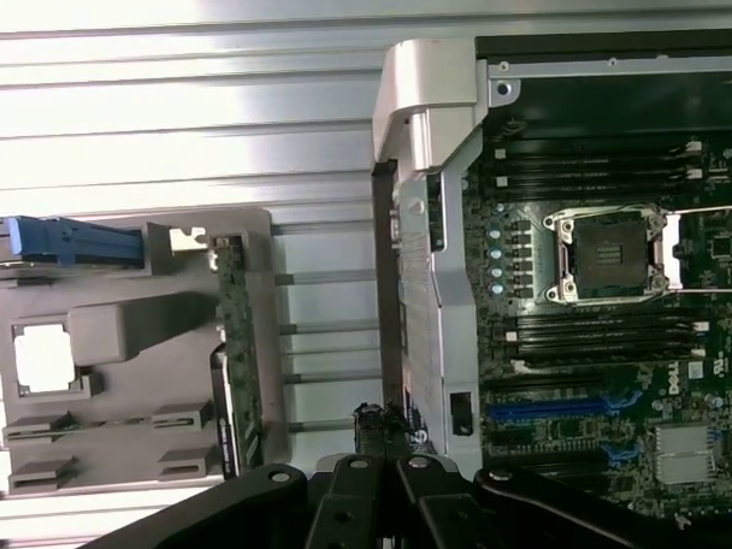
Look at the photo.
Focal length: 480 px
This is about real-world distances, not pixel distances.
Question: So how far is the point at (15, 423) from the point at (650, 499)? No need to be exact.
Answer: 50 cm

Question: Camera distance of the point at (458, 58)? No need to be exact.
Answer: 21 cm

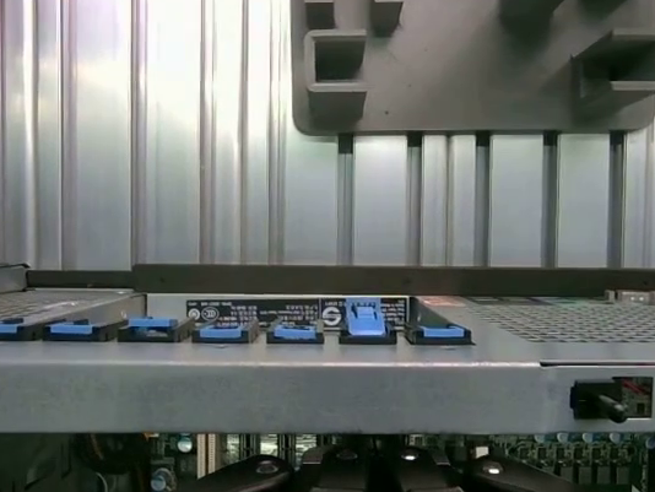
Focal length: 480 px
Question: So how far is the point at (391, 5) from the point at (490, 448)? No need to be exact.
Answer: 24 cm

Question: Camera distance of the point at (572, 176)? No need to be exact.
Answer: 28 cm

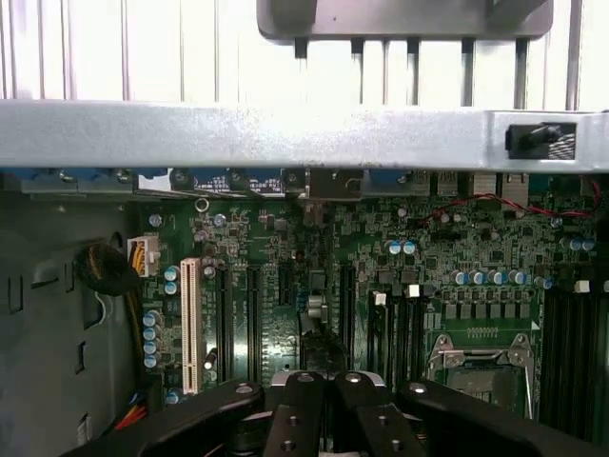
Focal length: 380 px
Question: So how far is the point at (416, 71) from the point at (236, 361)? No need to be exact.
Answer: 24 cm

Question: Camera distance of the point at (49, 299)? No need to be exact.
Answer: 16 cm

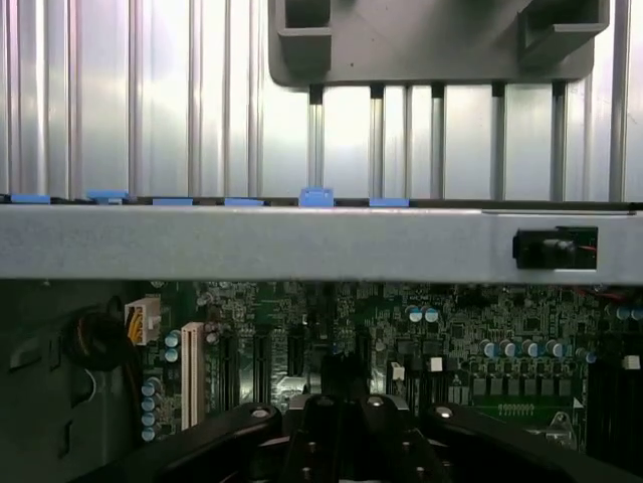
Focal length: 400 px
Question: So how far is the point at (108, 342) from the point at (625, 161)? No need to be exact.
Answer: 33 cm

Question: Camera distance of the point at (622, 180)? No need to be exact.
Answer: 26 cm

